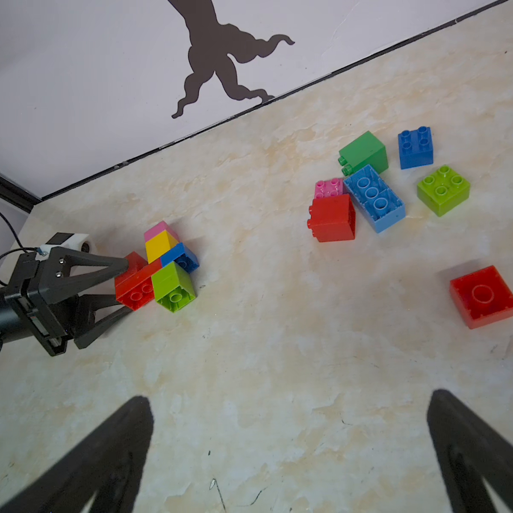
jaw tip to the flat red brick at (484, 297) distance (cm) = 18.2
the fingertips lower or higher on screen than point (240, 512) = higher
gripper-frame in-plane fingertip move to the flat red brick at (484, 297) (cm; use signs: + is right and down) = [14.0, 3.6]
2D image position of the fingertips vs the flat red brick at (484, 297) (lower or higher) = lower
